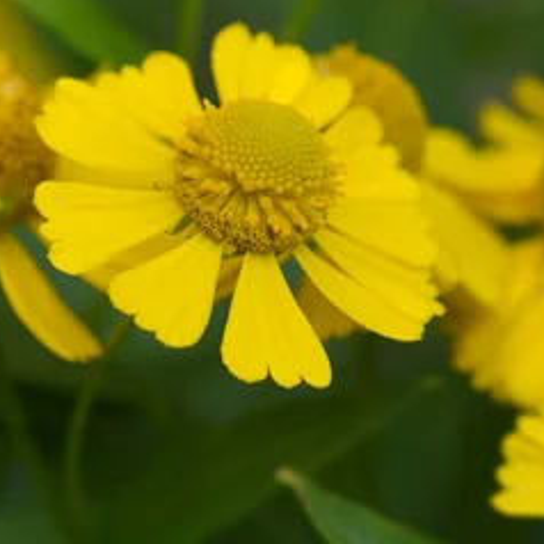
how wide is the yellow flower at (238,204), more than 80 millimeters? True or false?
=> false
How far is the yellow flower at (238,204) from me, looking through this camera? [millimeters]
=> 237 millimeters
